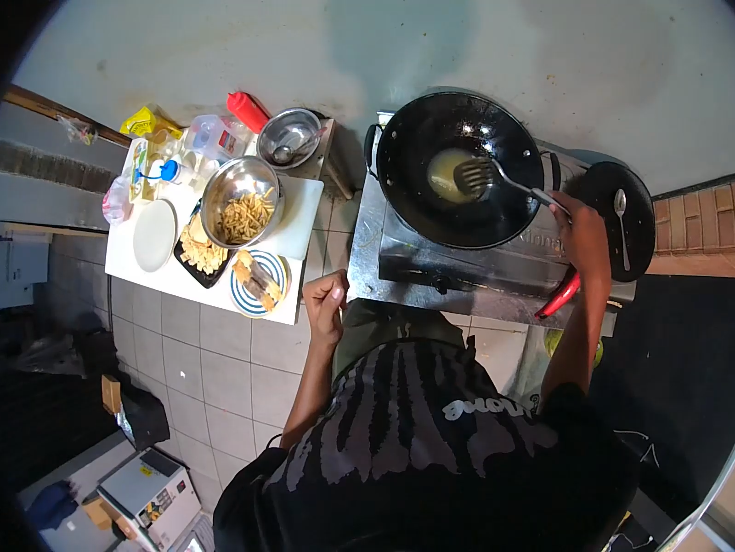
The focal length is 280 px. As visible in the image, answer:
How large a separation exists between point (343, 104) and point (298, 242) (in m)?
0.389

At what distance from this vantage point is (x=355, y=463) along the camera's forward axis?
0.683 ft

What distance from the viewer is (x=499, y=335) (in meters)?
1.406

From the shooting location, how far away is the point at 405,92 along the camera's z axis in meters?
0.556

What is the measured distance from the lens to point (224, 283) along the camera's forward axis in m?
0.752

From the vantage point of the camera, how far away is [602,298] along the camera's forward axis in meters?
0.282

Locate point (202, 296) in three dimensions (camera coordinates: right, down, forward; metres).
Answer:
(-0.508, 0.057, 0.757)

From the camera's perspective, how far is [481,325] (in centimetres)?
145.0

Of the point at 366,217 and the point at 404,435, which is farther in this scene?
the point at 366,217

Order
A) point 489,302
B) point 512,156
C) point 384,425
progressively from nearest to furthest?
point 384,425
point 512,156
point 489,302

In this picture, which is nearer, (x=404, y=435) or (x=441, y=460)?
(x=441, y=460)

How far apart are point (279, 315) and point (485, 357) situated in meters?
1.136

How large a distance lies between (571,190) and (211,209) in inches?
34.59

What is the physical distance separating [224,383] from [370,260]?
1504 millimetres

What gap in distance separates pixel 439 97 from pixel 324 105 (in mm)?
352

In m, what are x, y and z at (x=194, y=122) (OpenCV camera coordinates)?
(-0.487, -0.421, 0.587)

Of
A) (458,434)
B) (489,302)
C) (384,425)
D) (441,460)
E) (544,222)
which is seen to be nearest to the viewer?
(441,460)

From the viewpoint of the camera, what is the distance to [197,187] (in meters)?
0.787

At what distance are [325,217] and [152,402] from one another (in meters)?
2.114

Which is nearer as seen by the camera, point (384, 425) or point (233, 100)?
point (384, 425)

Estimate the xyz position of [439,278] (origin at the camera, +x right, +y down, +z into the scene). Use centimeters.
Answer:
(15.7, 0.5, 60.2)

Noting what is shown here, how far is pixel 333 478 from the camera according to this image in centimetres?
19.5

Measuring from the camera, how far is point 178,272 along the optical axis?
77.0 centimetres
